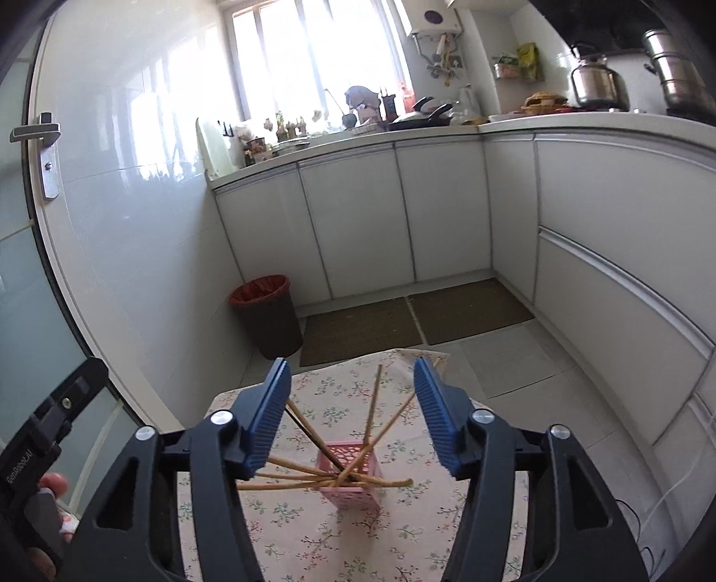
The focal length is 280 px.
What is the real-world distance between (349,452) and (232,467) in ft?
1.040

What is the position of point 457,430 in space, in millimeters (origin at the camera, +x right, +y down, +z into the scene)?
(32, 41, 74)

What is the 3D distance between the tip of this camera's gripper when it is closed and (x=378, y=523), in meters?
0.330

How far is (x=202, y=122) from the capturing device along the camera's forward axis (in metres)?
0.917

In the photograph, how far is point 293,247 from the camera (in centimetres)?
117.6

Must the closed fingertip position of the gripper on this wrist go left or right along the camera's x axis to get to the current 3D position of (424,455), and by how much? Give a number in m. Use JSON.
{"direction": "right", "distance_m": 0.114}

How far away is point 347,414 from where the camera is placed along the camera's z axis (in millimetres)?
491

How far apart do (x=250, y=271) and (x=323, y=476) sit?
3.552 ft

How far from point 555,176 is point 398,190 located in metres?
0.636

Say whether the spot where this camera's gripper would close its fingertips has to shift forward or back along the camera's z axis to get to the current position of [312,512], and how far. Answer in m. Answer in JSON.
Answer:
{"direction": "forward", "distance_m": 0.193}

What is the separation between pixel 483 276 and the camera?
127.8cm

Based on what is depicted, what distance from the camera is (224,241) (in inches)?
43.70

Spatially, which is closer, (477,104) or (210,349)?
(210,349)

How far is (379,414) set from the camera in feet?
1.571

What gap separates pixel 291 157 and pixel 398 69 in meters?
1.071

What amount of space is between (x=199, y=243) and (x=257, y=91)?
4.024 ft

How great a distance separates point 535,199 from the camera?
73.7 cm

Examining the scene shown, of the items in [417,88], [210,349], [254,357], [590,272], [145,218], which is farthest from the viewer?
[417,88]

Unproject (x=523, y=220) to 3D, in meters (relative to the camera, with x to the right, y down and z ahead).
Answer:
(0.628, -0.279, 0.856)

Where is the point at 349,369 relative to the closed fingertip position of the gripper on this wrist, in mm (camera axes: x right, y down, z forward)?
(-10, 123, 458)

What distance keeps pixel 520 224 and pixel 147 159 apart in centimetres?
131.6

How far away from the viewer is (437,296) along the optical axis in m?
1.274

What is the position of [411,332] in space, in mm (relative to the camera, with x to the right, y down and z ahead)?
(235, 147, 1092)

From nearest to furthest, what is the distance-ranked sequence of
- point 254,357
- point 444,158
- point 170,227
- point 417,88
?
point 170,227 → point 444,158 → point 254,357 → point 417,88

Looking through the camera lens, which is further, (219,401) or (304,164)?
(304,164)

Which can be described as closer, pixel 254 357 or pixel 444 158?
pixel 444 158

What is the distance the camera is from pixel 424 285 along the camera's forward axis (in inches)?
51.05
